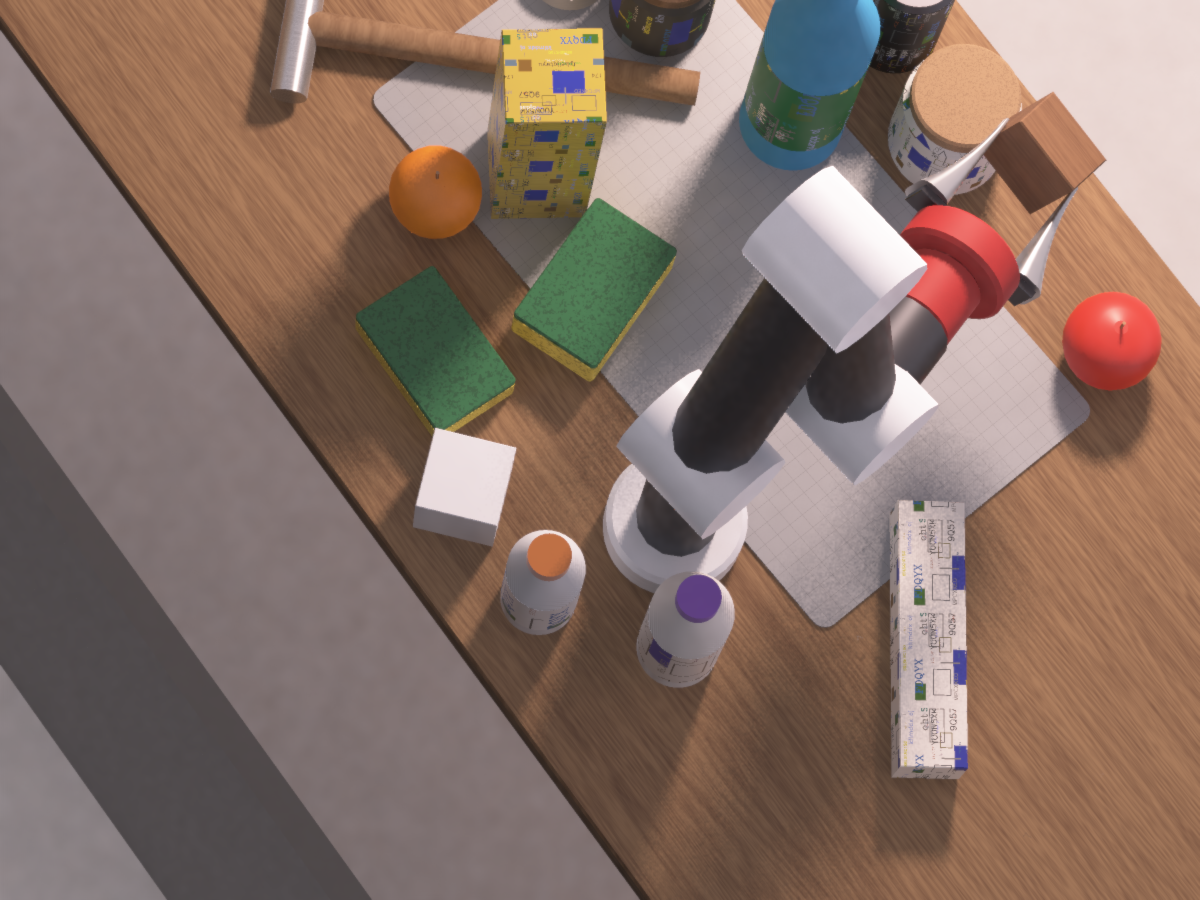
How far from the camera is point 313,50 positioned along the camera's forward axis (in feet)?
9.110

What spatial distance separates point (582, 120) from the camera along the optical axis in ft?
8.495

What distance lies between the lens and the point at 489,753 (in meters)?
3.495

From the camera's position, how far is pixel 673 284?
276.9cm

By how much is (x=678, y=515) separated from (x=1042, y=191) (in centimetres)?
32.7

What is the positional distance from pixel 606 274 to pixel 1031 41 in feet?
3.655

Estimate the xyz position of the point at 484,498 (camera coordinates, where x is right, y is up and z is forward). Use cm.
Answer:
(-7.9, -3.3, 265.7)

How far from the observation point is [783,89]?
266.5 cm

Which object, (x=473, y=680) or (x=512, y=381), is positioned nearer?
(x=512, y=381)

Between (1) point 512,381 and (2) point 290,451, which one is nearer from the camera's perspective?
(1) point 512,381

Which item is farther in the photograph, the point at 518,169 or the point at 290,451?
the point at 290,451

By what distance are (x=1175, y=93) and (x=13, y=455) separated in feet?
5.539

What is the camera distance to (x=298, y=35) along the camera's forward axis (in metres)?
2.770

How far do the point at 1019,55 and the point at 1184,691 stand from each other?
1.144 metres

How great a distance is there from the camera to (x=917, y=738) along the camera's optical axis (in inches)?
104.37

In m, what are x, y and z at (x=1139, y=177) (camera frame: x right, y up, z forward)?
(0.516, 0.261, 3.696)

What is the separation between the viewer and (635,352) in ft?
9.031
